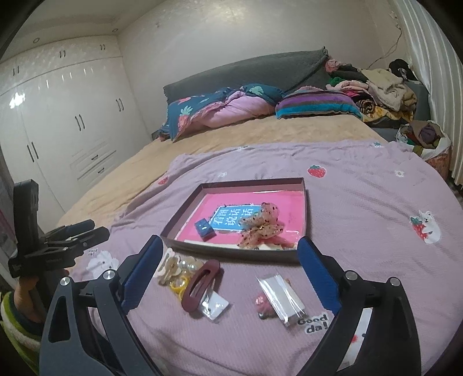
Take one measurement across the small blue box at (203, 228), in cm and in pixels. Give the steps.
Real size ≈ 4.7 cm
Edges: (198, 220), (210, 238)
Size in pixels = √((210 − 198)² + (238 − 220)²) = 22 px
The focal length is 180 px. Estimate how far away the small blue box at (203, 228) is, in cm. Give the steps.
Depth = focal length × real size ÷ size in pixels = 180 × 4.7 ÷ 22 = 38.5 cm
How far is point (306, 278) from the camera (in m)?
0.241
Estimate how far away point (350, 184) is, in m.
0.385
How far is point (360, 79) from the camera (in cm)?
110.3
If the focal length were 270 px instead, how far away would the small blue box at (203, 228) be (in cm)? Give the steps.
Depth = focal length × real size ÷ size in pixels = 270 × 4.7 ÷ 22 = 57.7 cm
